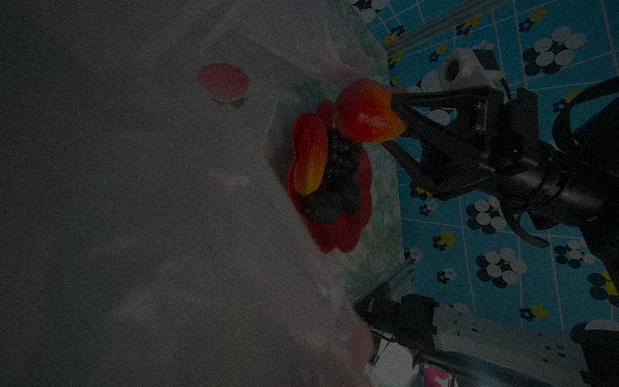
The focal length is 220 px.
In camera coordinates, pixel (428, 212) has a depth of 768 mm.
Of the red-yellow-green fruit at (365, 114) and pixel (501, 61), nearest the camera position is the red-yellow-green fruit at (365, 114).
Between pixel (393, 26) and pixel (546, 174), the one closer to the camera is pixel (546, 174).
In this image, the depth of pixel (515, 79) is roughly 626 mm.
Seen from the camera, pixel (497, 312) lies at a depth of 643 mm.
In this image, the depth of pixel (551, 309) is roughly 570 mm.
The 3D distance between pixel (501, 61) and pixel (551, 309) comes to 660 mm.
